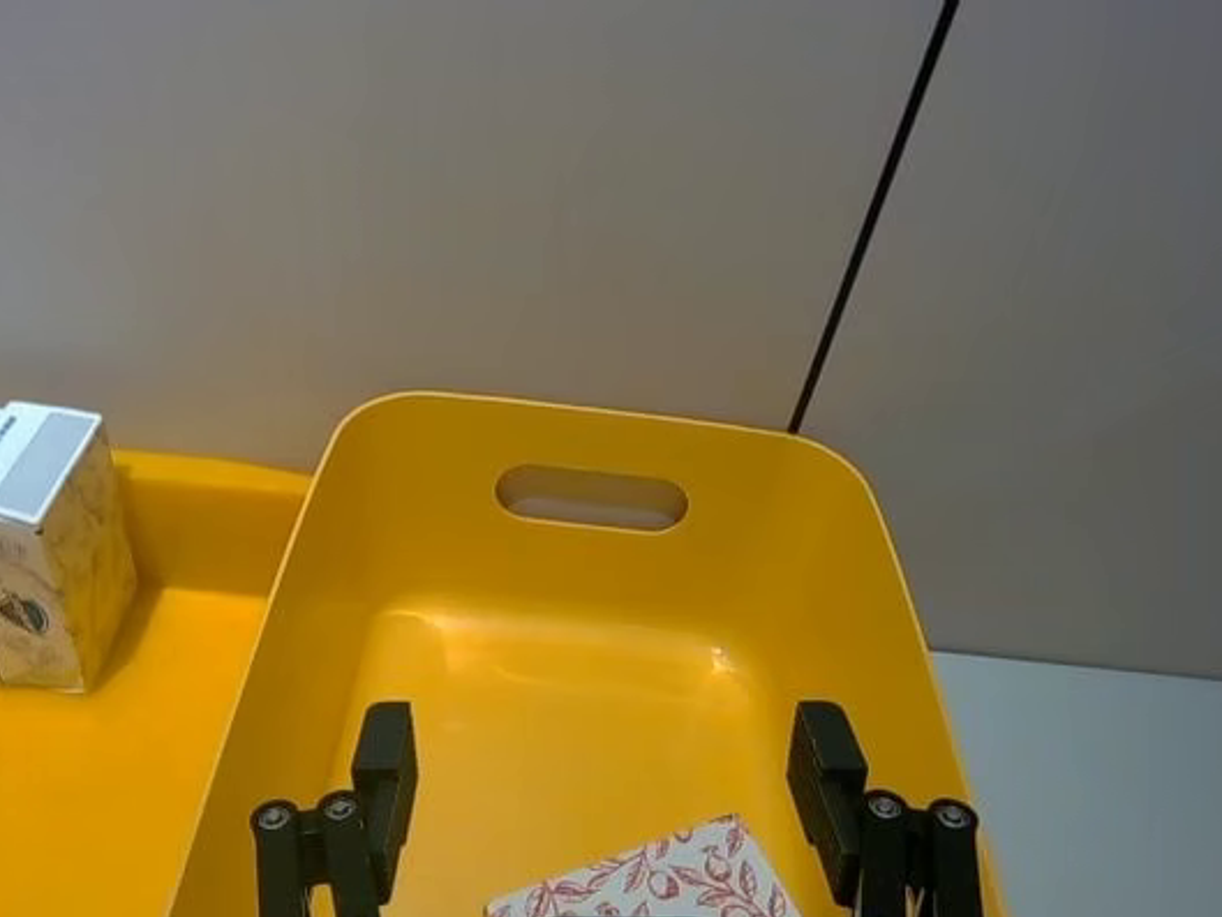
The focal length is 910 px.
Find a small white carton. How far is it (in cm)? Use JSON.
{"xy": [28, 513], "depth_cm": 30.1}
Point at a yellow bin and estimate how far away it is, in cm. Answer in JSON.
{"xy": [604, 664], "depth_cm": 41.6}
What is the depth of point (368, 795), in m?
0.151
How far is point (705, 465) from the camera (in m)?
0.366
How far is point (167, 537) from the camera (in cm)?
39.1
